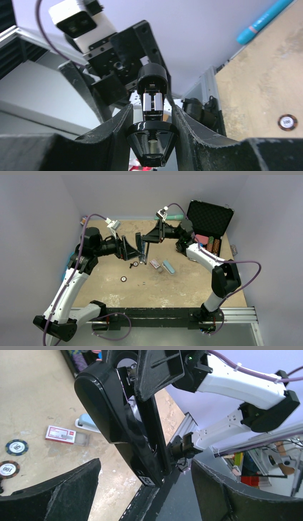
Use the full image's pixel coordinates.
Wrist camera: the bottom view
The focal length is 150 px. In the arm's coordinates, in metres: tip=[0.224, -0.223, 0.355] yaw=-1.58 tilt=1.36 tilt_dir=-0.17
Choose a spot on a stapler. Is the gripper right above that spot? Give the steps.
Stapler: pixel (121, 424)
Where the gripper would land: (142, 463)
Error right in the picture ~ -0.038 m
Error up in the picture ~ 0.019 m
Picture right, in the arm's axes = (cos(yaw), sin(yaw)) = (cos(-1.58), sin(-1.58)) = (-0.009, -1.000)
Picture up, in the arm's axes = (-sin(yaw), cos(yaw)) = (1.000, -0.009)
Move = error right * picture right + error up * picture up = -0.038 * (-0.009, -1.000) + 0.019 * (1.000, -0.009) = (0.019, 0.038) m
New position = tip + move = (0.224, -0.223) + (0.019, 0.038) = (0.243, -0.185) m
Distance to move = sqrt(0.019**2 + 0.038**2) = 0.042 m
Lined up (within 0.02 m)? 0.042 >= 0.02, so no
